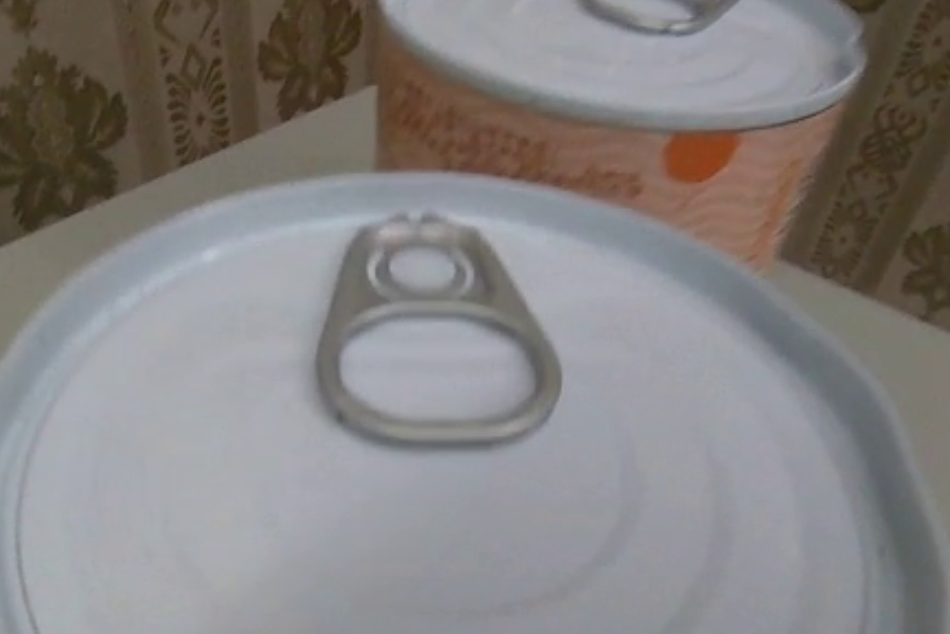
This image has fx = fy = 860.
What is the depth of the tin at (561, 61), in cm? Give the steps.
Real size ≈ 6.7 cm
Edge pixels: (381, 13), (832, 133)
Apparent size = √((832 − 381)² + (133 − 13)²) = 467 px
Distance from the camera = focal length × real size / apparent size = 860 × 6.7 / 467 = 12.3 cm
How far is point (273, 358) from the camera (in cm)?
7.6
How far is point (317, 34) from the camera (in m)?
0.413
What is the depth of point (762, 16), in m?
0.138
